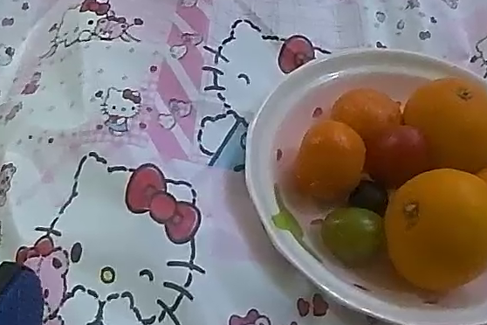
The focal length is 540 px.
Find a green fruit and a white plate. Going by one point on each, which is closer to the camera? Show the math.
Green fruit: at (351, 235), depth ≈ 26.9 cm
White plate: at (279, 114), depth ≈ 32.3 cm
Comparison: 26.9 < 32.3
Closer to the camera: green fruit
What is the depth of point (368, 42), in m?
0.393
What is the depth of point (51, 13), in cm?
38.5
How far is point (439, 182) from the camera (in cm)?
25.6
